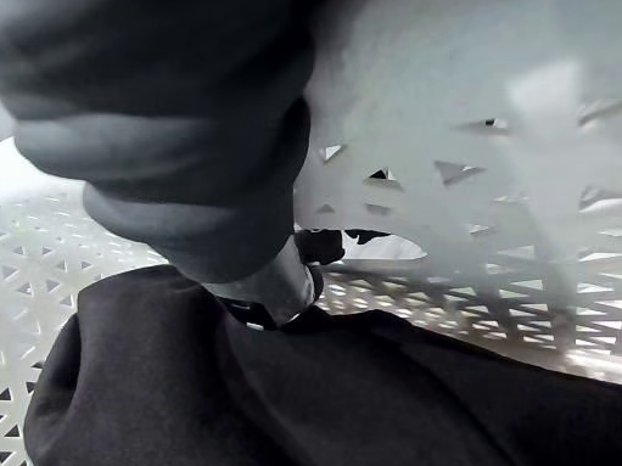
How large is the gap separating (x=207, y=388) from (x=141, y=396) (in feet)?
0.062

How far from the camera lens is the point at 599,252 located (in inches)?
3.00

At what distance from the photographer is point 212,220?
0.065m

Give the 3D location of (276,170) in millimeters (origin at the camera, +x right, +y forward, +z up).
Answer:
(-6, 65, 11)

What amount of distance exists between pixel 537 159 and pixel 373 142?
0.029m

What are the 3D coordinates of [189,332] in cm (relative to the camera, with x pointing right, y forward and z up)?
(-3.6, 11.0, -3.0)

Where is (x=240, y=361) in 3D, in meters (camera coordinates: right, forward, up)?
(-0.021, 0.107, -0.038)

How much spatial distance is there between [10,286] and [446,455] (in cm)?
19.6

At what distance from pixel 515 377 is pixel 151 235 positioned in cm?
9.8

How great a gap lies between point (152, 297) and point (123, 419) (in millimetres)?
37

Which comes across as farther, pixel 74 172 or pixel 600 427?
pixel 600 427

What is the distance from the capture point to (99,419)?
0.349 ft

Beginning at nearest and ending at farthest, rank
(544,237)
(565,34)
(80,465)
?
(565,34) → (544,237) → (80,465)

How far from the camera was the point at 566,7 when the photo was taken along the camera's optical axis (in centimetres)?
4.3

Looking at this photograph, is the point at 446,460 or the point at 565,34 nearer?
the point at 565,34

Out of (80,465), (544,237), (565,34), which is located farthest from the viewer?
(80,465)

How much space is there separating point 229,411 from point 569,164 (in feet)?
0.318

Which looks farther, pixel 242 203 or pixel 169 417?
pixel 169 417

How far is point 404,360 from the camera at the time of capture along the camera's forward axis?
0.104 meters

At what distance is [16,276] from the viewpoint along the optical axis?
176 millimetres

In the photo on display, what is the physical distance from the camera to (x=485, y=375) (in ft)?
0.326

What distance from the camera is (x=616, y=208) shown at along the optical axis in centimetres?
6.5

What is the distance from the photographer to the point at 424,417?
0.091m
